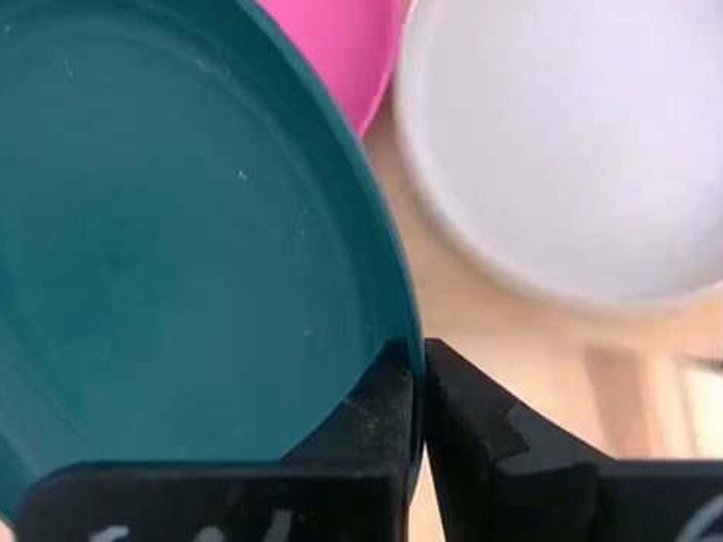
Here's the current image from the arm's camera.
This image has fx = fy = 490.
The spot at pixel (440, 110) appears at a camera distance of 213 millimetres.
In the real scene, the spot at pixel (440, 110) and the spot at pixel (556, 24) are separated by 64 millimetres, point to point.
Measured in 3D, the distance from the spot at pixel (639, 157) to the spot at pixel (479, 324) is 101 millimetres.
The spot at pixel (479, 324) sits 215 millimetres from the camera.
